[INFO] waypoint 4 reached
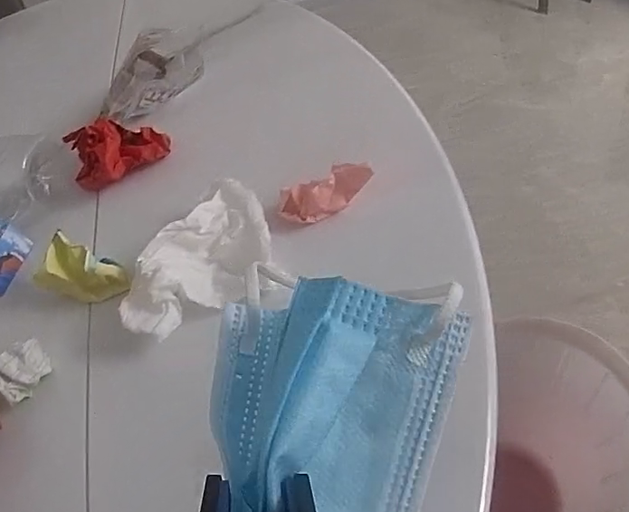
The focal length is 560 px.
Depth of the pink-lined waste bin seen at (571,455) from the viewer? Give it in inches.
Approx. 23.0 inches.
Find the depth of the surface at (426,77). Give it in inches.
Approx. 66.1 inches.
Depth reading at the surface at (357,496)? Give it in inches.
Approx. 5.2 inches.
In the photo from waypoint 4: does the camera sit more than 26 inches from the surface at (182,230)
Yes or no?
No.
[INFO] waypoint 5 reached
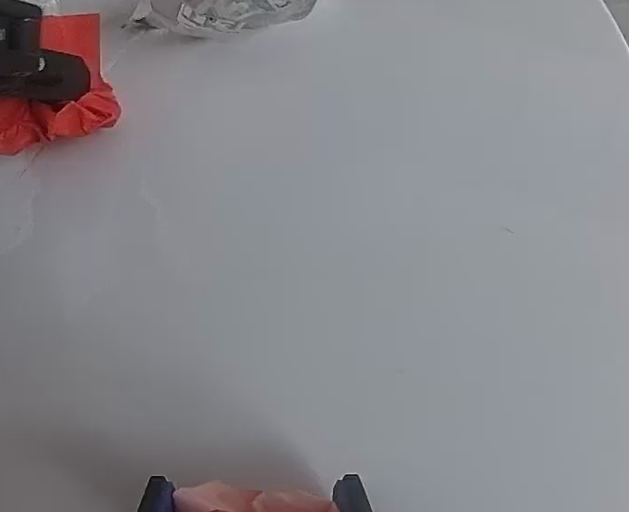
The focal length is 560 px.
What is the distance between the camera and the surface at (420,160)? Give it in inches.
Approx. 7.2 inches.
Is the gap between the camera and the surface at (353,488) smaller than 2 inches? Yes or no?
No.
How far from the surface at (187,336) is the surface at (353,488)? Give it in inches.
Approx. 2.7 inches.
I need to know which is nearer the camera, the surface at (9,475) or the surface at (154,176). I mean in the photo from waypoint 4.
The surface at (9,475).
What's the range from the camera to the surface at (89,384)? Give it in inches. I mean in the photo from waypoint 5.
Approx. 5.9 inches.
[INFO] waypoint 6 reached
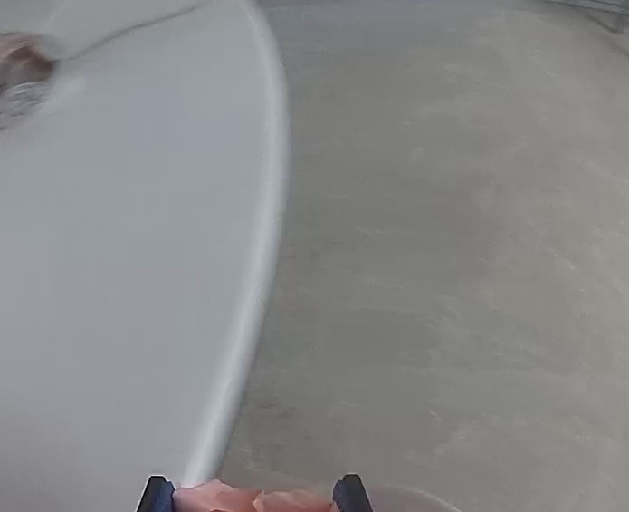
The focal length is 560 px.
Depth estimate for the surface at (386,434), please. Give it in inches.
Approx. 36.7 inches.
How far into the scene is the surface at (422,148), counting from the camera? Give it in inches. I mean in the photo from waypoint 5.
Approx. 7.3 inches.
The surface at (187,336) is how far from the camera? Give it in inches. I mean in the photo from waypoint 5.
Approx. 6.1 inches.
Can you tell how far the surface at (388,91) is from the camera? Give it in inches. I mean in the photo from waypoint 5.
Approx. 8.0 inches.
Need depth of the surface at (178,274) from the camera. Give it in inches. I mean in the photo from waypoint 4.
Approx. 11.9 inches.
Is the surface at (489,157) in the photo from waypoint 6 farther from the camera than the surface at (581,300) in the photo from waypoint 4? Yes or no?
Yes.
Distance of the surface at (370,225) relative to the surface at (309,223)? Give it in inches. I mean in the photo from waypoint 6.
Approx. 5.4 inches.
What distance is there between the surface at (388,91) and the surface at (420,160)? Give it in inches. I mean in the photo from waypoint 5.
Approx. 1.5 inches.
